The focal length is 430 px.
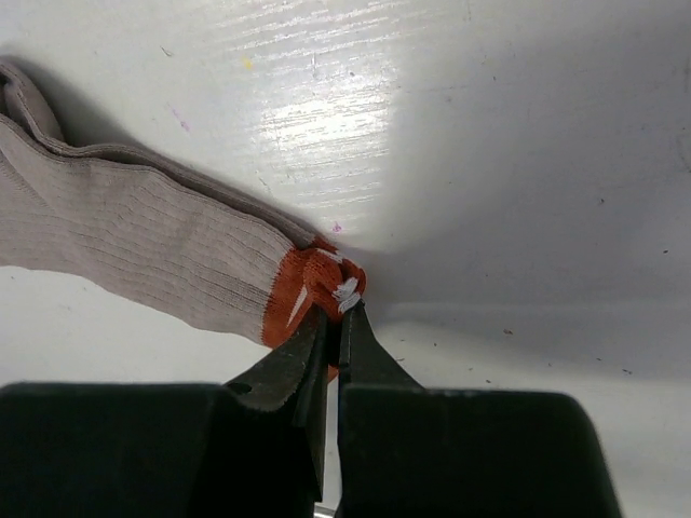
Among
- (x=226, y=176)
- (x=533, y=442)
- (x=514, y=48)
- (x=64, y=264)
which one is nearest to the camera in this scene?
(x=533, y=442)

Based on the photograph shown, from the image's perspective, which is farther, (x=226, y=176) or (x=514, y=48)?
(x=226, y=176)

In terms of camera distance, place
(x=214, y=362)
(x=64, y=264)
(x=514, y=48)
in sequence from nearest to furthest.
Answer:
(x=514, y=48) → (x=64, y=264) → (x=214, y=362)

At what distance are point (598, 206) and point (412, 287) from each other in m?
0.060

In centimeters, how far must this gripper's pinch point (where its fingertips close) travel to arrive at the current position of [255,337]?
4.8

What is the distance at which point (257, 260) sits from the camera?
0.149m

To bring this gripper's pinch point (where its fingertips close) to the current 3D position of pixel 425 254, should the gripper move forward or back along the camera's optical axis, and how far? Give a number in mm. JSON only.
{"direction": "back", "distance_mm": 19}

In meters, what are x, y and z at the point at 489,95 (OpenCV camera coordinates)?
(0.030, -0.036, 0.093)

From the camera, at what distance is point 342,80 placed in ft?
0.331

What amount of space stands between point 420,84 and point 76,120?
0.370ft

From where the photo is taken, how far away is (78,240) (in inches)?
6.68

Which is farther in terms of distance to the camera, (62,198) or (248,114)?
(62,198)

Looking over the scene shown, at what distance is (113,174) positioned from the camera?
0.140 meters

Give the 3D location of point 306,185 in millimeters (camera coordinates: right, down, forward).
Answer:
(-14, -21, 126)

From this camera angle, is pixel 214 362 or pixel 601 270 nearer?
pixel 601 270

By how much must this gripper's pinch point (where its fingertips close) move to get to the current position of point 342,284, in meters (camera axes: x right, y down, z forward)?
(0.002, -0.010, -0.013)

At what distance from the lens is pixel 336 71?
100 millimetres

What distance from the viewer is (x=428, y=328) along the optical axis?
0.154m

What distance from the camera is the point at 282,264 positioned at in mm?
146

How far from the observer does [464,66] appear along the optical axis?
0.298 feet

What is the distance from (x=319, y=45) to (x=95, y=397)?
0.088 m

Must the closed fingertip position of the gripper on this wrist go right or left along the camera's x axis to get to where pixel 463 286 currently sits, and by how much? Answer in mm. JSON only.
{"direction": "right", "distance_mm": 40}

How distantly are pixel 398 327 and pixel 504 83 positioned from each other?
0.094 meters

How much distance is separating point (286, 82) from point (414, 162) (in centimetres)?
3.8

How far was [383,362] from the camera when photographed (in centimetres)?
9.0

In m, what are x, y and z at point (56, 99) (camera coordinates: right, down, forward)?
(-0.094, -0.050, 0.132)

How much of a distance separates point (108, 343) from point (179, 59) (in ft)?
0.671
